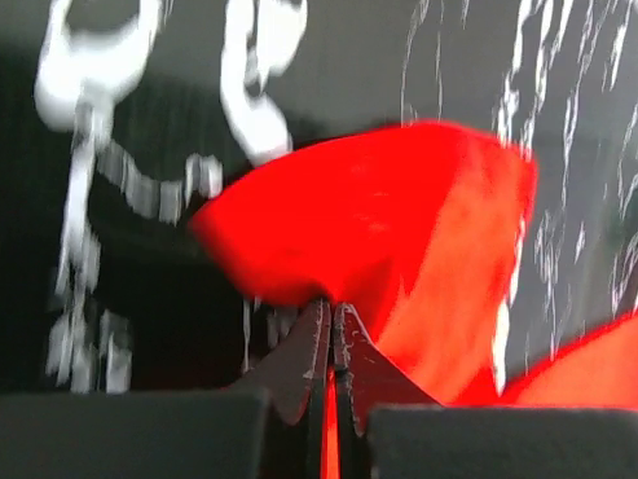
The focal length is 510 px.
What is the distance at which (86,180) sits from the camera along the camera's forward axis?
0.11m

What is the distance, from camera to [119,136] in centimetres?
10.9

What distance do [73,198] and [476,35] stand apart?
14.6cm

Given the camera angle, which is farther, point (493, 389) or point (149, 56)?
point (493, 389)

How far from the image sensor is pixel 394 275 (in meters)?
0.15

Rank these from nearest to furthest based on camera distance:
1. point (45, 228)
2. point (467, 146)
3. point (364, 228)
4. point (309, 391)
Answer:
1. point (309, 391)
2. point (45, 228)
3. point (364, 228)
4. point (467, 146)

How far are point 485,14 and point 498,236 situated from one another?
8.2cm

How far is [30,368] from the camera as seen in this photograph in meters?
0.11

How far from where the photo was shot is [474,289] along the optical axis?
0.19m

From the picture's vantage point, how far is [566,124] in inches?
9.30

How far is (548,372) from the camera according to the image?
10.84 inches

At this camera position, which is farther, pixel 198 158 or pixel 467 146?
pixel 467 146

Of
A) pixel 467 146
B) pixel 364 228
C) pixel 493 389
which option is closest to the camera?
pixel 364 228

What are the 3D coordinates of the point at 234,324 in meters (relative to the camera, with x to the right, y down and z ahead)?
(-0.023, 0.023, 0.137)

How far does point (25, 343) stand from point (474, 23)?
0.17 metres

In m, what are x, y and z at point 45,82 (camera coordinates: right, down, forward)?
(-0.053, -0.030, 0.099)

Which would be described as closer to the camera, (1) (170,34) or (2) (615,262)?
(1) (170,34)

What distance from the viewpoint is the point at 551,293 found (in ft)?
0.86

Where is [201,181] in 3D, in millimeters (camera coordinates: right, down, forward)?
(-28, -14, 123)

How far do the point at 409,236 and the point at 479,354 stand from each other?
8.1 cm

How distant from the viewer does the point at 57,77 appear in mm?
100

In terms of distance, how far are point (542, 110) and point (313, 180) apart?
13.9 centimetres
